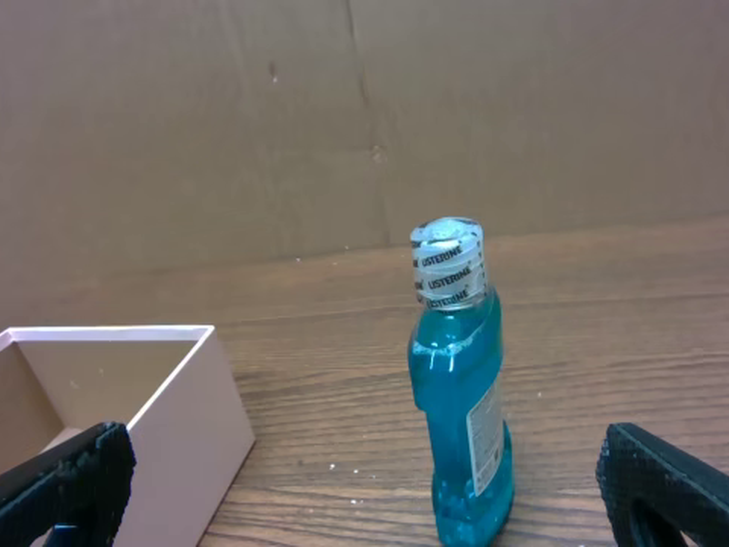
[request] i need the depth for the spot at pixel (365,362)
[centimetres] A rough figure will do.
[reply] It's about 43 centimetres away.
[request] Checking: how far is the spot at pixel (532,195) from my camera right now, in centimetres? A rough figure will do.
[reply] It's roughly 58 centimetres from the lens.
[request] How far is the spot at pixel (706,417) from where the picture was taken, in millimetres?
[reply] Close to 312 millimetres.
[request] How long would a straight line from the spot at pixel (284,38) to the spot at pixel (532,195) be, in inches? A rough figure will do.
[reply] Somewhere around 13 inches.
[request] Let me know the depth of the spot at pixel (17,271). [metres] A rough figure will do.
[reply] Roughly 0.76 metres.
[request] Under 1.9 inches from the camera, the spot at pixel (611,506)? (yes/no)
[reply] No.
